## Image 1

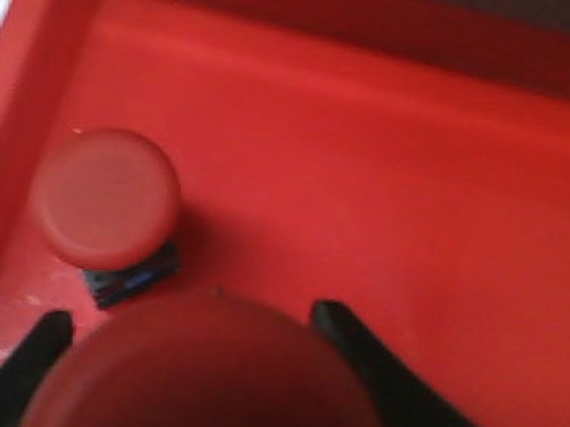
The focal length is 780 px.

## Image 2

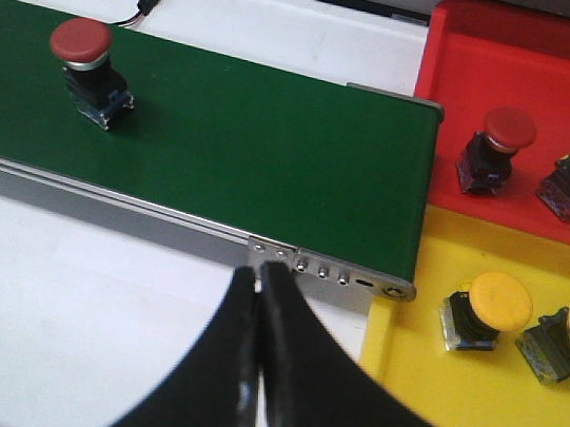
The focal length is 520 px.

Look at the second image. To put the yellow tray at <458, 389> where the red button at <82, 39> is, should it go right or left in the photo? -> left
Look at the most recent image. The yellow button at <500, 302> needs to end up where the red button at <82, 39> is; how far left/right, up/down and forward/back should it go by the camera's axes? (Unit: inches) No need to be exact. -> left: 10 inches, then up: 6 inches, then forward: 1 inch
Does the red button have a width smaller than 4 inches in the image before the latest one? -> yes
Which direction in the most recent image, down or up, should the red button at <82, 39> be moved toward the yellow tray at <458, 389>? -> down
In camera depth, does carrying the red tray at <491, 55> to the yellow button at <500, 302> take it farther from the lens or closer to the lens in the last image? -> closer
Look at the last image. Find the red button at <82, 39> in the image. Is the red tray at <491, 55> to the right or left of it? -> right
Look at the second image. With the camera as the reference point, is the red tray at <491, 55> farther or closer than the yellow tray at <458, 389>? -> farther
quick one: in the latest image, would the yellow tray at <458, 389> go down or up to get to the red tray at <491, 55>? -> up
